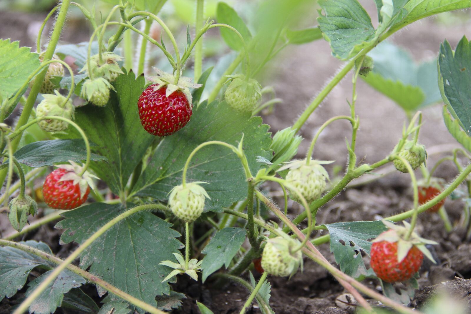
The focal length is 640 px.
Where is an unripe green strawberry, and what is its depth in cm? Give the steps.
Pixel: (306, 179)
Opposite edges: (287, 182), (328, 174)
Apparent size = √((328 − 287)² + (182 − 174)²) = 42 px
Physical size ≈ 1.8 cm
Depth = focal length × physical size / apparent size = 640 × 1.8 / 42 = 27.4 cm
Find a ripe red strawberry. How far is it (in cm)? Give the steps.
Pixel: (166, 104)
Opposite edges: (153, 134), (180, 76)
Apparent size = √((180 − 153)² + (134 − 76)²) = 64 px
Physical size ≈ 3.1 cm
Depth = focal length × physical size / apparent size = 640 × 3.1 / 64 = 31.0 cm
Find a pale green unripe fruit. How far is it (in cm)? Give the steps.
Pixel: (187, 201)
Opposite edges: (178, 217), (198, 185)
Apparent size = √((198 − 178)² + (217 − 185)²) = 38 px
Physical size ≈ 1.7 cm
Depth = focal length × physical size / apparent size = 640 × 1.7 / 38 = 28.6 cm
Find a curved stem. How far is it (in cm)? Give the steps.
Pixel: (415, 194)
Opposite edges: (405, 158), (408, 239)
Apparent size = √((408 − 405)² + (239 − 158)²) = 81 px
Physical size ≈ 3.3 cm
Depth = focal length × physical size / apparent size = 640 × 3.3 / 81 = 26.1 cm
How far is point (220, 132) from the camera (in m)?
0.344
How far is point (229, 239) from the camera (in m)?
0.297
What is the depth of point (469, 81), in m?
0.340
